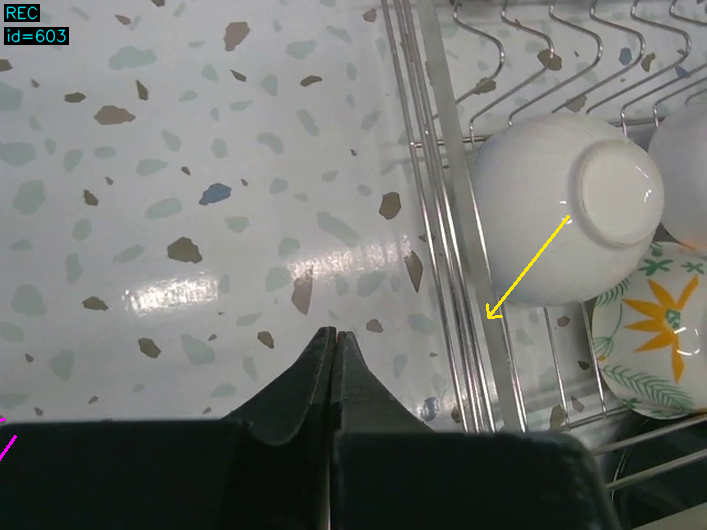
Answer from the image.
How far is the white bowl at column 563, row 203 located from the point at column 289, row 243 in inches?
6.2 inches
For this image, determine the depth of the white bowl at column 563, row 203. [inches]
8.3 inches
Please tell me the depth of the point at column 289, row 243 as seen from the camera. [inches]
10.6 inches
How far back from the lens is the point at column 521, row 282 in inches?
9.0 inches
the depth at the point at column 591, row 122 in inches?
9.2 inches
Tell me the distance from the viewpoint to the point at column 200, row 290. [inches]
10.0 inches
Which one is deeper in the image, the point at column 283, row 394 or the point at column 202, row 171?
The point at column 202, row 171
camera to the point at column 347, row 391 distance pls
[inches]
3.6 inches
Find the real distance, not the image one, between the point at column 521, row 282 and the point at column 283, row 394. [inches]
6.8 inches
